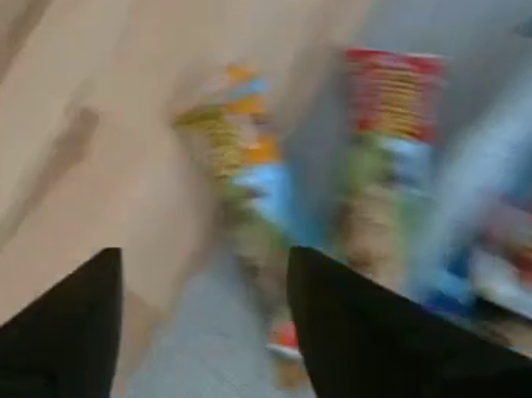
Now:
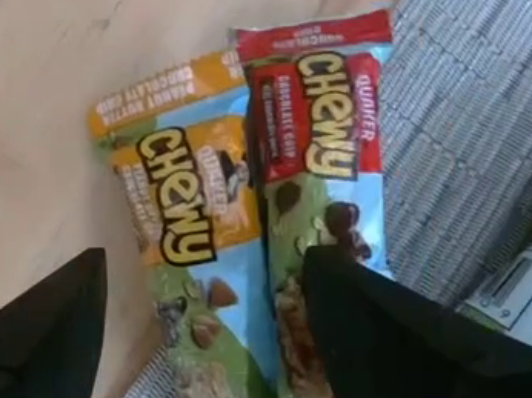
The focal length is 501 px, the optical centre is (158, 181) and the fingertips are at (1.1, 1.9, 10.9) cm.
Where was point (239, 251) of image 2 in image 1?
[268, 168]
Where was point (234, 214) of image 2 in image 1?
[262, 149]
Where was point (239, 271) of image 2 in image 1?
[269, 178]
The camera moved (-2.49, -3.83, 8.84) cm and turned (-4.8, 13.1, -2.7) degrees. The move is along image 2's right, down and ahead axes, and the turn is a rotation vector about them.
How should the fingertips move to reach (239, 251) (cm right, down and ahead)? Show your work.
In image 1: (268, 168)
Lens distortion: small
Corrected for the turn = (268, 168) rotated by (4.8, -13.1, 2.7) degrees = (153, 129)
Shift in y = 129 - 251 = -122 px
Pixels from centre = 129 - 181 = -52 px
Depth = (focal length * move down - pixels from centre * move ahead) / shift = (501 * (-3.83) - (-52) * 8.84) / (-122) = (-1918.83 - (-459.68)) / (-122) = -1459.15 / (-122) = 12.0 cm
Right of the camera = (x - centre x) * depth / focal length = (239 - 158) * 12.0 / 501 = 1.9 cm
Down from the camera = (y - centre y) * depth / focal length = (251 - 181) * 12.0 / 501 = 1.7 cm
From the fingertips = (right, down, depth) - fingertips = (1.9, 1.7, 12.0) - (1.1, 1.9, 10.9) = (0.8, -0.2, 1.1) cm
Between the fingers? maybe
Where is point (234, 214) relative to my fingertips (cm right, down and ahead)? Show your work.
In image 1: (262, 149)
Lens distortion: small
Corrected for the turn = (262, 149) rotated by (4.8, -13.1, 2.7) degrees = (149, 110)
Shift in y = 110 - 214 = -104 px
Pixels from centre = 110 - 181 = -71 px
Depth = (focal length * move down - pixels from centre * move ahead) / shift = (501 * (-3.83) - (-71) * 8.84) / (-104) = (-1918.83 - (-627.64)) / (-104) = -1291.19 / (-104) = 12.4 cm
Right of the camera = (x - centre x) * depth / focal length = (234 - 158) * 12.4 / 501 = 1.9 cm
Down from the camera = (y - centre y) * depth / focal length = (214 - 181) * 12.4 / 501 = 0.8 cm
From the fingertips = (right, down, depth) - fingertips = (1.9, 0.8, 12.4) - (1.1, 1.9, 10.9) = (0.8, -1.1, 1.5) cm
Between the fingers? no
